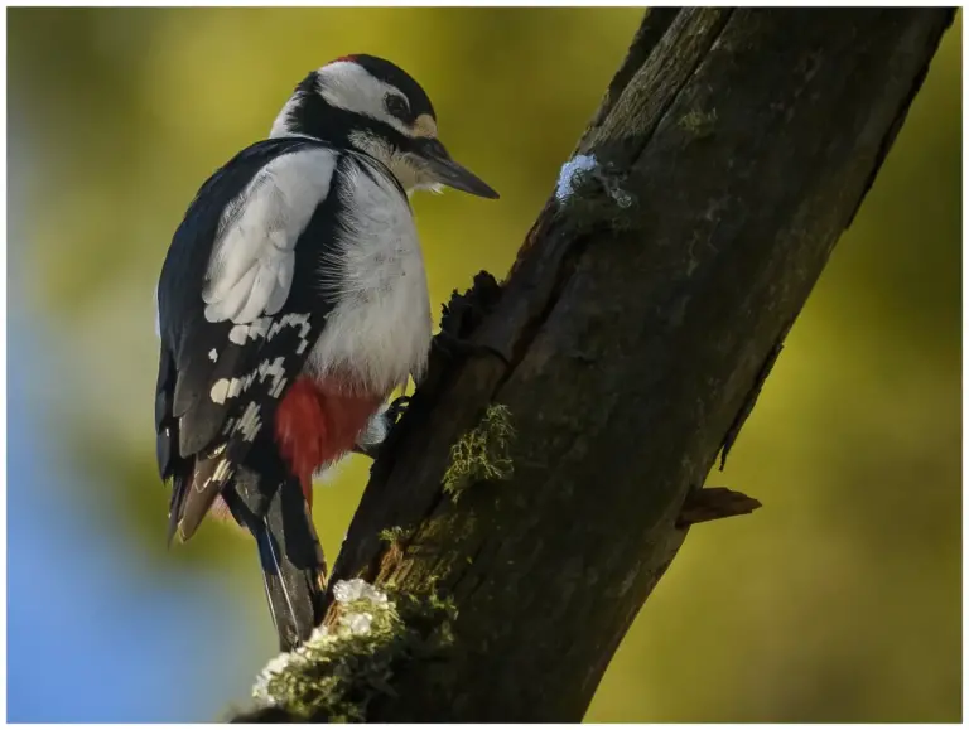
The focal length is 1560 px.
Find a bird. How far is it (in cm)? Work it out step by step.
Pixel: (297, 317)
Opposite edges: (281, 649), (367, 54)
Span in the image = sqrt((367 - 281)**2 + (649 - 54)**2) = 601 px
Physical span ~ 20.8 cm
Distance = focal length * physical span / span in the image = 1560 * 20.8 / 601 = 54.0 cm
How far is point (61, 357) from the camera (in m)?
0.588
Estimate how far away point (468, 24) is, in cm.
58.8
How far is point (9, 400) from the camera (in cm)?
55.6
